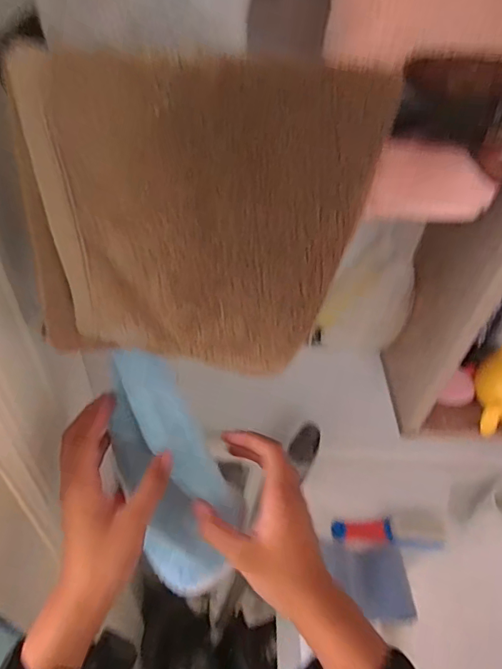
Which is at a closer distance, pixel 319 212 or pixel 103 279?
pixel 319 212

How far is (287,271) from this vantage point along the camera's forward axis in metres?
0.26

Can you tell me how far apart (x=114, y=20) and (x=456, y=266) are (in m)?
0.28

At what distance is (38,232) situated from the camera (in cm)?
24.7

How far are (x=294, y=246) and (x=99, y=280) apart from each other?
0.371ft

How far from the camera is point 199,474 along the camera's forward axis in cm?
38.1

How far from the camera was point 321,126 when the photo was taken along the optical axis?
206mm

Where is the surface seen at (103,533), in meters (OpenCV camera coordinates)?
(-0.107, 0.144, 0.328)

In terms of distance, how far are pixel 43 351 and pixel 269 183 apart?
249 mm

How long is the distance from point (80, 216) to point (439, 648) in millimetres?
746

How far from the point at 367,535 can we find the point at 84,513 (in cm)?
48.6

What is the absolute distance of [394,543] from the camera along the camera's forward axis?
2.171 feet

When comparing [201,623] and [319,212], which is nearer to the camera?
[319,212]

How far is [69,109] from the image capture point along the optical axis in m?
0.20

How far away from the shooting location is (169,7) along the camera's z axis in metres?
0.19

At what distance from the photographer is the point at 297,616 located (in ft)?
1.09

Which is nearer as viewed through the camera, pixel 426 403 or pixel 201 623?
pixel 426 403

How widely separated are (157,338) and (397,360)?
10.04 inches

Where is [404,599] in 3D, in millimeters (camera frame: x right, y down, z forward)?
(194, 337, 593)

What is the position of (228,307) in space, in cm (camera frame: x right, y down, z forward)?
(-1.4, -1.6, 27.8)

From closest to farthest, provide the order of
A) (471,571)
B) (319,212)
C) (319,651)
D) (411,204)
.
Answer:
1. (319,212)
2. (411,204)
3. (319,651)
4. (471,571)

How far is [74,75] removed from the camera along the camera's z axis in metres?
0.19

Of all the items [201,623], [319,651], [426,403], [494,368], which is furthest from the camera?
[201,623]
